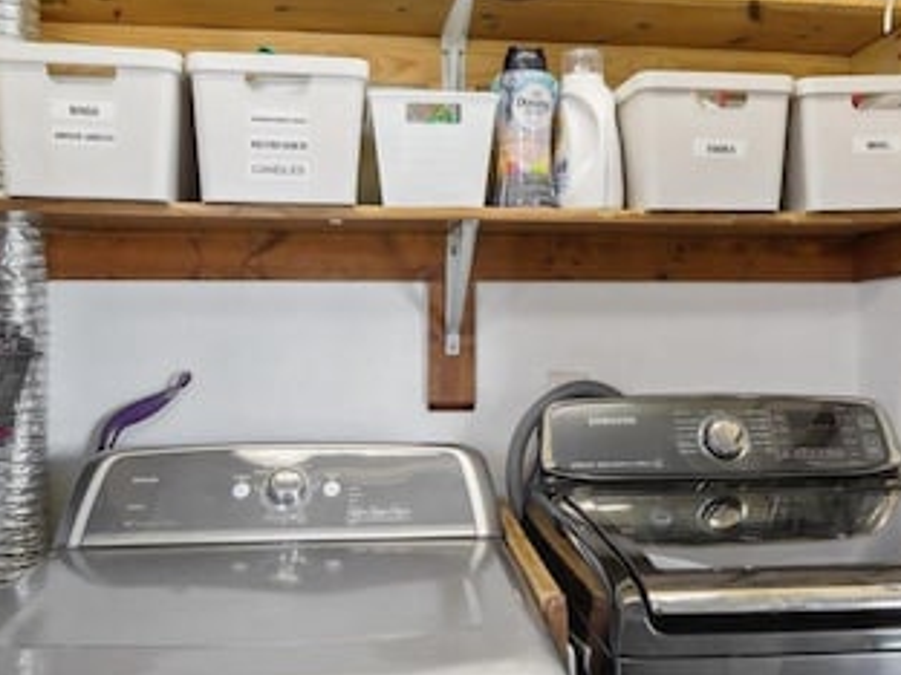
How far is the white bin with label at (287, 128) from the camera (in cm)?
135.8
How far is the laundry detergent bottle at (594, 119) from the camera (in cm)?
153.0
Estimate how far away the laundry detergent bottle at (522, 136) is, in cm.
149.9
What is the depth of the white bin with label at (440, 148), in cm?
143.4
